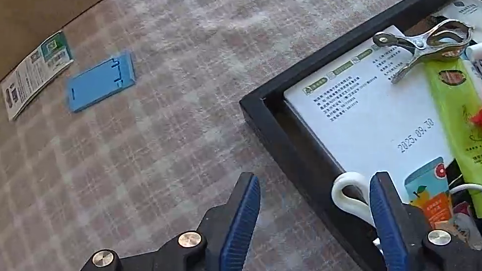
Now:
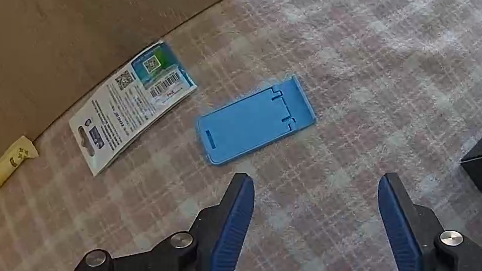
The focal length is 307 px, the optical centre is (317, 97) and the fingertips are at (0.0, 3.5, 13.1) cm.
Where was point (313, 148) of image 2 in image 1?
[131, 101]
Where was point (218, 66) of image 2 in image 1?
[88, 46]
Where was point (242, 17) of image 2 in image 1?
[109, 12]
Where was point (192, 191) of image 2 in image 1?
[59, 130]
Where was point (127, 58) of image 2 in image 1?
[39, 43]
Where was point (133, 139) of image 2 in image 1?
[34, 96]
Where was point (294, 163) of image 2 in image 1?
[117, 112]
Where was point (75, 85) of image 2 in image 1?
[6, 61]
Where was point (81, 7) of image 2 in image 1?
[10, 7]
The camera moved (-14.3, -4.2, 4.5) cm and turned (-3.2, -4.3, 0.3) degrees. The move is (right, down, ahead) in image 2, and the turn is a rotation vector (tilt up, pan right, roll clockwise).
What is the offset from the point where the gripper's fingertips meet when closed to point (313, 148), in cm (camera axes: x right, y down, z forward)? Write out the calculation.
Same point in image 1: (131, 101)
Lens distortion: too large to triangulate
Depth by eye ≈ 19.9 cm
Right of the camera = (x - centre x) * depth / focal length = (313 - 317) * 19.9 / 307 = -0.3 cm
Down from the camera = (y - centre y) * depth / focal length = (148 - 97) * 19.9 / 307 = 3.3 cm
Offset = (right, down, depth) - fingertips = (-0.3, 3.3, 19.9) - (0.0, 3.5, 13.1) = (-0.3, -0.2, 6.8) cm
Would closing now pinch that exact spot? no
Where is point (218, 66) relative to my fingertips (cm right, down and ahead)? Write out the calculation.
Same point in image 1: (88, 46)
Lens distortion: too large to triangulate
Depth by eye ≈ 21.2 cm
Right of the camera ≈ -7.1 cm
Down from the camera ≈ -2.2 cm
Offset = (right, down, depth) - fingertips = (-7.1, -2.2, 21.2) - (0.0, 3.5, 13.1) = (-7.1, -5.7, 8.1) cm
Would closing now pinch that exact spot? no
